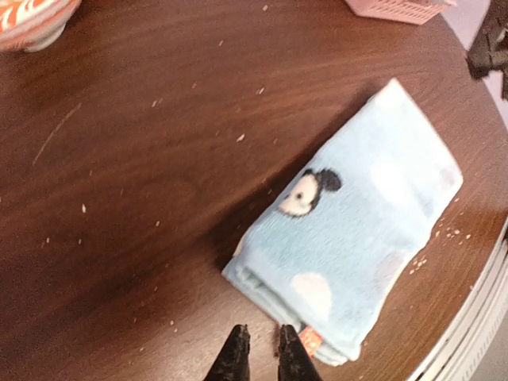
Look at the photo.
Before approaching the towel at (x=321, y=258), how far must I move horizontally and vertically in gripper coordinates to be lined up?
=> Right by 0.040 m and down by 0.023 m.
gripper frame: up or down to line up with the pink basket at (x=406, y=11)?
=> Up.
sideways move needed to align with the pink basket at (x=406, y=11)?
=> Right by 0.215 m.
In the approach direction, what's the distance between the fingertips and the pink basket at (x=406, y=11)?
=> 0.321 m.
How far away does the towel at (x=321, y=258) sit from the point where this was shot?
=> 0.177 m.
